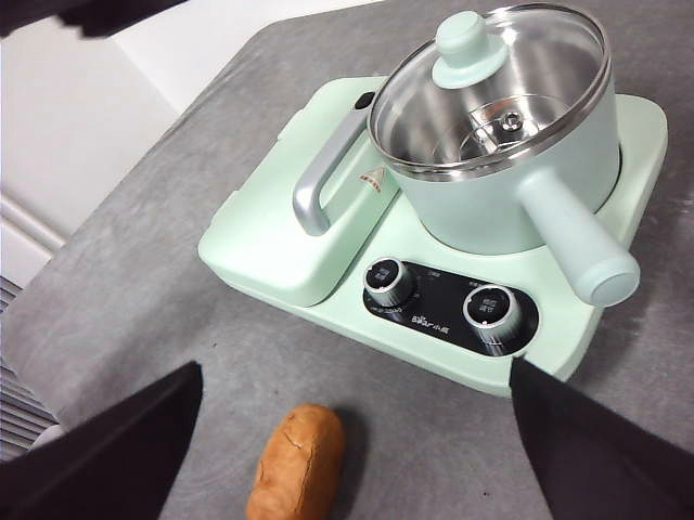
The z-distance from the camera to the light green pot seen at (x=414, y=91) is 0.36 metres.
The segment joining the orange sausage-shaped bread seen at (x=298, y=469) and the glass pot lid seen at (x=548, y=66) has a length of 0.31 metres.
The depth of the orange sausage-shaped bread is 0.33 metres.
